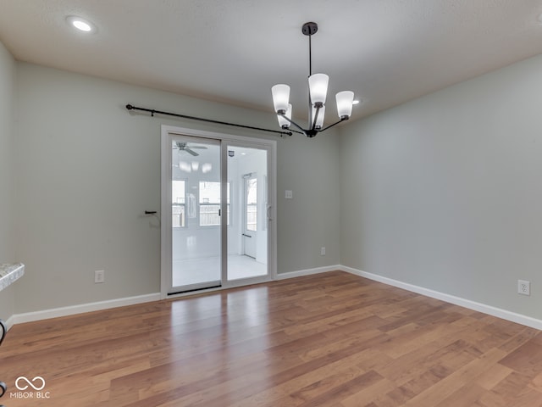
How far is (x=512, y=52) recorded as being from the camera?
242cm

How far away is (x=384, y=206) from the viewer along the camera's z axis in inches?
153

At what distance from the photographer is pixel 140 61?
258 centimetres

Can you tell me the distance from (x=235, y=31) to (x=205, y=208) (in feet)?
7.07

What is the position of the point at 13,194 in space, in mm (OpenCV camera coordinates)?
(-2453, -85, 2527)

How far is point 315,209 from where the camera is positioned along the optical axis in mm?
4395

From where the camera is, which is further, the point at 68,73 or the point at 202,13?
the point at 68,73

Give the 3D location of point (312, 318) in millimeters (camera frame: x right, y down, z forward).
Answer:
(421, 1153, 2660)

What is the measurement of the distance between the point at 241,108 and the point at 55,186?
7.82 feet

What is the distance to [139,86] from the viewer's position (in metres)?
3.11

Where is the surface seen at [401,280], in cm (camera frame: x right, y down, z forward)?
(180, 105, 364)

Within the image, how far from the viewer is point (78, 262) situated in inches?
110

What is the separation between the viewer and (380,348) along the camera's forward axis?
2.11 metres

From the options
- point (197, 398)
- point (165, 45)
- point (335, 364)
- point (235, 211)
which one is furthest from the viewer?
point (235, 211)

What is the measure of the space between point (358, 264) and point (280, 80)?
3.02 metres

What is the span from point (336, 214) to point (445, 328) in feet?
7.97

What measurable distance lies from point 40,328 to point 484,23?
455 cm

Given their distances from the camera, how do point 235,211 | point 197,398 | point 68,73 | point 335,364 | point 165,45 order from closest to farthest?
point 197,398 < point 335,364 < point 165,45 < point 68,73 < point 235,211

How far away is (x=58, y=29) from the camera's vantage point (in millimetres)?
2111

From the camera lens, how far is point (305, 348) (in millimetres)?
2090

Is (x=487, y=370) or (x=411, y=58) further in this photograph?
(x=411, y=58)

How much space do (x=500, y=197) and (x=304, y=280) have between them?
256cm

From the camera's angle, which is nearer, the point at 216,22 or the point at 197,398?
the point at 197,398
